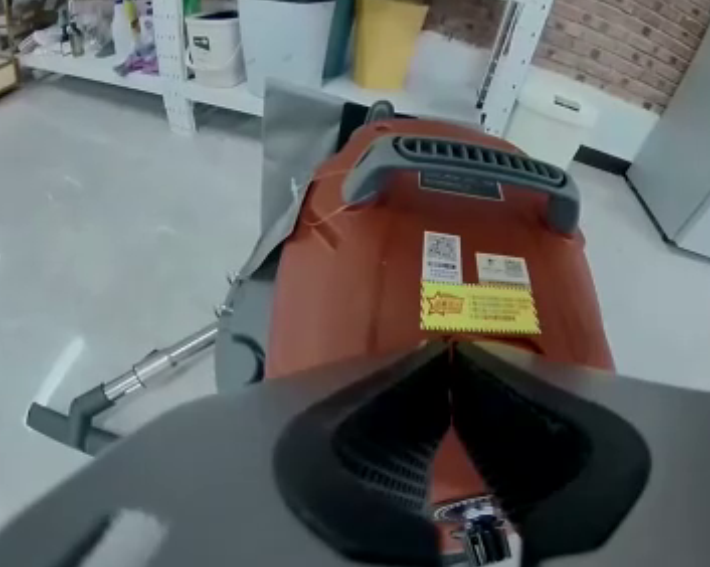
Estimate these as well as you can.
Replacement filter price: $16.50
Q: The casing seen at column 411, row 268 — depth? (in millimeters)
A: 149 mm
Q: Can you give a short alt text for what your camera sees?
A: Gripper above a red machine indoors
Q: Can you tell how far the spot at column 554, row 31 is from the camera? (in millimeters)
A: 709 mm
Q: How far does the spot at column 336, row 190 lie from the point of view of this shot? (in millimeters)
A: 173 mm
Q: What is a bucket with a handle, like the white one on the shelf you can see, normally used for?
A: It is normally used for holding and carrying water or other materials.
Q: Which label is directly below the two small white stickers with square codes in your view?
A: The yellow label
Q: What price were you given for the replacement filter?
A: The replacement filter costs $16.50.
